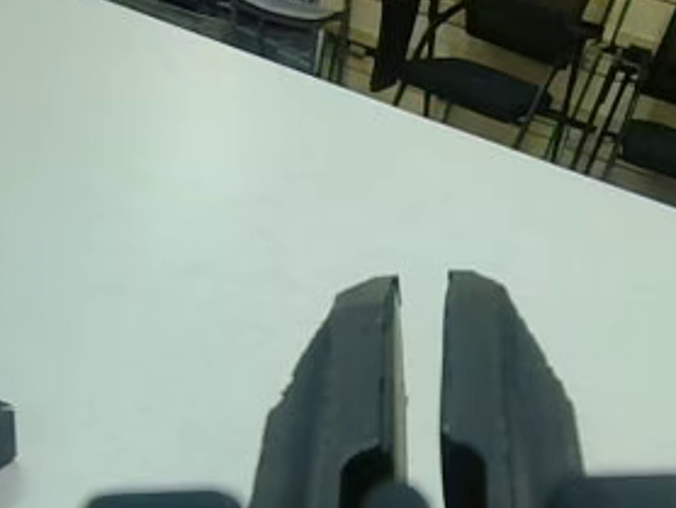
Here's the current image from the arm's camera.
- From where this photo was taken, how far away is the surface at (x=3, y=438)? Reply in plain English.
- 23.2 centimeters, roughly.
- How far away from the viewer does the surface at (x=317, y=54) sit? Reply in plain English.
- The depth is 301.1 centimeters.
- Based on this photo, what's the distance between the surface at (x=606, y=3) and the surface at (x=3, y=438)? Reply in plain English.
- The distance is about 312.3 centimeters.
